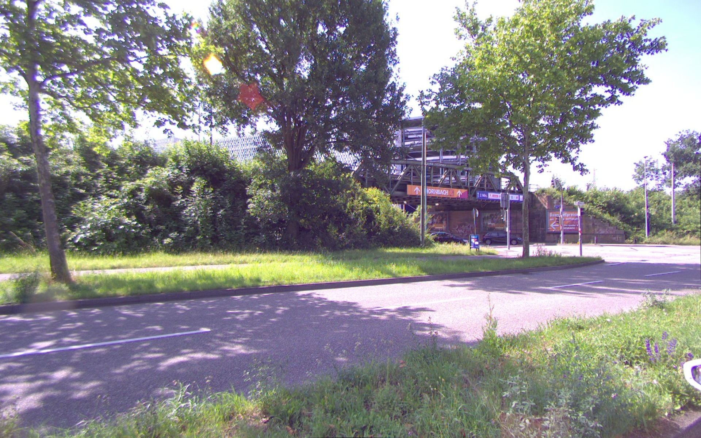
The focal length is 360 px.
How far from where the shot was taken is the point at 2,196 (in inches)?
692

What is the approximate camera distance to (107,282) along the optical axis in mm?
8508

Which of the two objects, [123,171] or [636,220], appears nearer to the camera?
[123,171]

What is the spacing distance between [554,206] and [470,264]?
39915mm

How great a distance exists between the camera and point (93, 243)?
1776cm

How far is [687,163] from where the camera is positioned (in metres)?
58.3

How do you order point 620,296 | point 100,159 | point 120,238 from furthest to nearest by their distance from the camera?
1. point 100,159
2. point 120,238
3. point 620,296

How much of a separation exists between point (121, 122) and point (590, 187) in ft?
178

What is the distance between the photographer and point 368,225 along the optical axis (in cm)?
2618

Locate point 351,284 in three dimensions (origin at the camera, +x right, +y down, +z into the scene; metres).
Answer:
(-0.06, 1.73, 10.34)

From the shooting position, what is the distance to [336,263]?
38.6 ft

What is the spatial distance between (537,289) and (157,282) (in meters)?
9.37

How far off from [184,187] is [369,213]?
41.5 ft

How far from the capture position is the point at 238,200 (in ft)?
75.6

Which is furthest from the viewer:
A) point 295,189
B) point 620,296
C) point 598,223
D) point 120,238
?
point 598,223

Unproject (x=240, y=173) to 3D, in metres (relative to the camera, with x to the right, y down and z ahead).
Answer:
(-8.06, -3.32, 25.83)

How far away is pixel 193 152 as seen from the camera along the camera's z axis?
23.3 m

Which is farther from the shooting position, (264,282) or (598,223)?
(598,223)

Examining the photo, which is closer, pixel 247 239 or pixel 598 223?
pixel 247 239

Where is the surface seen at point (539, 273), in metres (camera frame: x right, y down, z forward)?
(6.68, 1.78, 12.89)

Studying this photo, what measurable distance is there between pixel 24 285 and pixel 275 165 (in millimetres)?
14439

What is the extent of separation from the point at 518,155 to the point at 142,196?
20706mm

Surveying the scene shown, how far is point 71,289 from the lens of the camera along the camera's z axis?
750 centimetres
